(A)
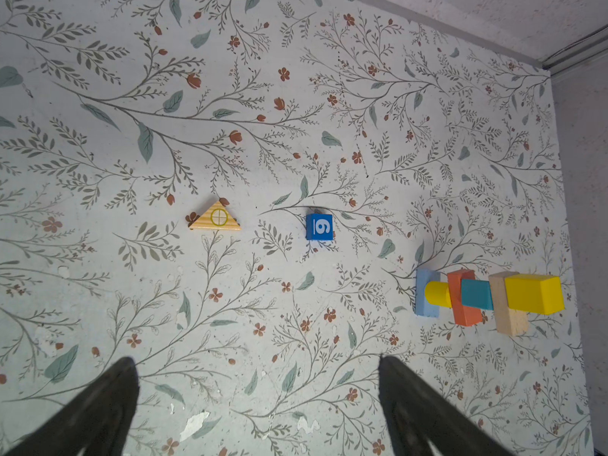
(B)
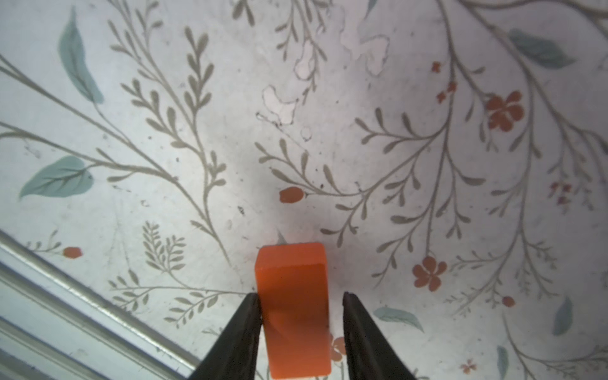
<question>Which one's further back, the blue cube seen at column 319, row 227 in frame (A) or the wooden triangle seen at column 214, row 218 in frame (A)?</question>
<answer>the blue cube</answer>
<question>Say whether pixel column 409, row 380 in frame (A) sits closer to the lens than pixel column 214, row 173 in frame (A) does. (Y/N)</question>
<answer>Y</answer>
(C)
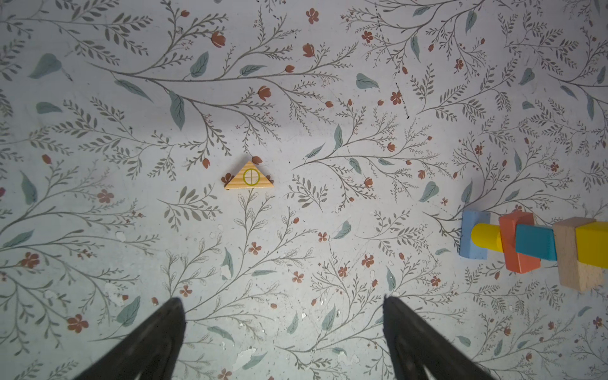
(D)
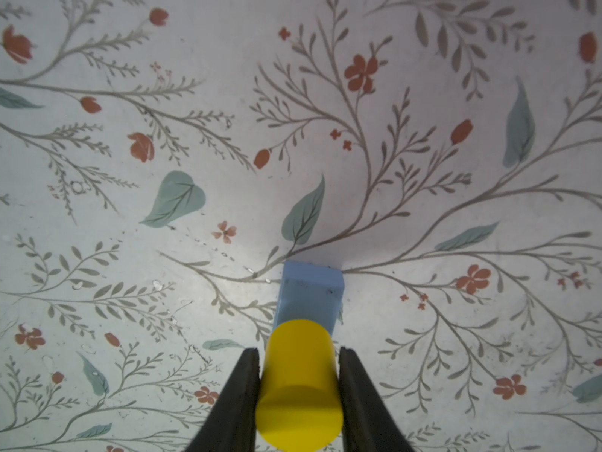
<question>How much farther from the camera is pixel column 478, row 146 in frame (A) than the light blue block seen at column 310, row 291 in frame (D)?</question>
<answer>383 mm</answer>
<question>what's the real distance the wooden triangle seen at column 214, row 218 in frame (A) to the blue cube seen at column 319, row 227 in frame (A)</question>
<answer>~126 mm</answer>
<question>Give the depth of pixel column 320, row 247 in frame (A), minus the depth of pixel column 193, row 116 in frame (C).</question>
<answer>94 mm</answer>
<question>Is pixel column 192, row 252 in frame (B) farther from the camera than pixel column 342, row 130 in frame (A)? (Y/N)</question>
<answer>N</answer>
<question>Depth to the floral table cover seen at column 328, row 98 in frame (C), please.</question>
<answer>~265 mm</answer>
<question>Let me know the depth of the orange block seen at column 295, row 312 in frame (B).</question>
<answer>~92 mm</answer>
